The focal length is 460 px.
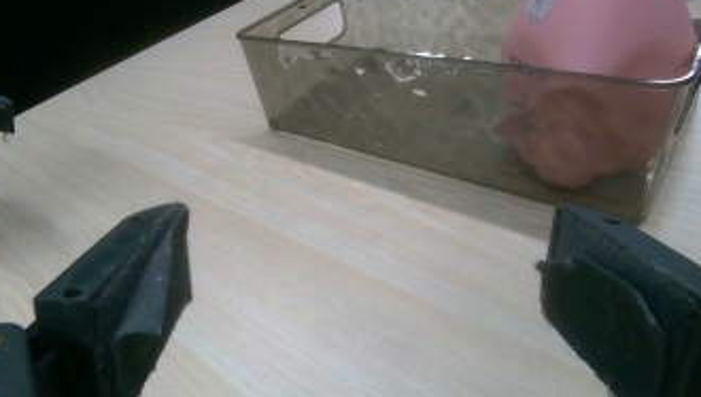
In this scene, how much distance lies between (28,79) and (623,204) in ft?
3.702

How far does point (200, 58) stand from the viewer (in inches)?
20.41

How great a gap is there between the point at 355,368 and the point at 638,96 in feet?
0.512

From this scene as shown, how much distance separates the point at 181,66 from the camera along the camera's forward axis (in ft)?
1.674

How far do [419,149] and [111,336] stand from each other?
9.07 inches

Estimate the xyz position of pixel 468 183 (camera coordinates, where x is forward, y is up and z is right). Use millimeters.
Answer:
(271, 9, 68)

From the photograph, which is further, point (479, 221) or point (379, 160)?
point (379, 160)

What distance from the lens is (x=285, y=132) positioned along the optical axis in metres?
0.354

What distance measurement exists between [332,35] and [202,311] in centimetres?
28.6

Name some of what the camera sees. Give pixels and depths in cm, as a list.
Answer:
- pink bottle [606,58]: 19.9 cm
- bin [468,122]: 24.2 cm

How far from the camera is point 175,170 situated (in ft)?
1.118

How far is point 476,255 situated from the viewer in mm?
229

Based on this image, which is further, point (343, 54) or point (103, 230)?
point (103, 230)

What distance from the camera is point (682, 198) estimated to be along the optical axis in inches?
9.33

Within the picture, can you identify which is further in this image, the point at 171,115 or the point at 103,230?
the point at 171,115

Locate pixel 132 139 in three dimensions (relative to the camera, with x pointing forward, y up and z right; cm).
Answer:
(39.5, 5.3, -19.2)

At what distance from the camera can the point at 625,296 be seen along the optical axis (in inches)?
2.96

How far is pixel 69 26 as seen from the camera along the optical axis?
100.1 centimetres
